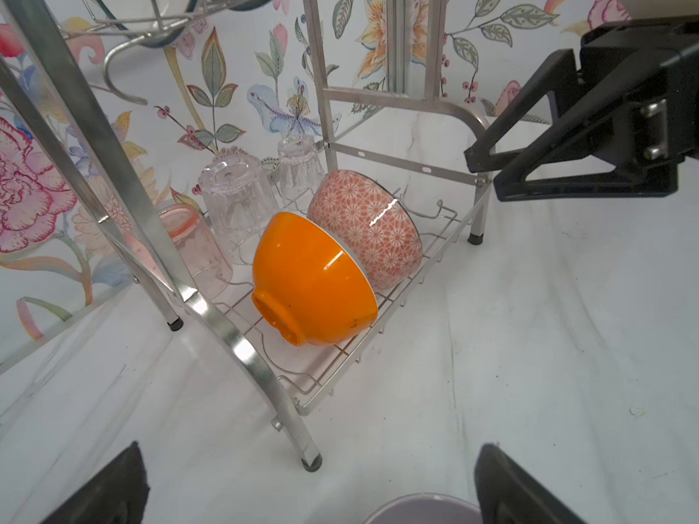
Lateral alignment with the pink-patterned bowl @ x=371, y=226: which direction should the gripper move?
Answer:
right
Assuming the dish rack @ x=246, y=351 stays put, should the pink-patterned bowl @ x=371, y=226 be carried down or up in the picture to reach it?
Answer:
down
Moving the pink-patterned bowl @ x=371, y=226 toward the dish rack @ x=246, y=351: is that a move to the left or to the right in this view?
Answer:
left
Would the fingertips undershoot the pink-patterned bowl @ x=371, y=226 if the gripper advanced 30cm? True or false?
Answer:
false
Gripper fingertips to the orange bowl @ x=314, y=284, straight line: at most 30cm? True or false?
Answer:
true
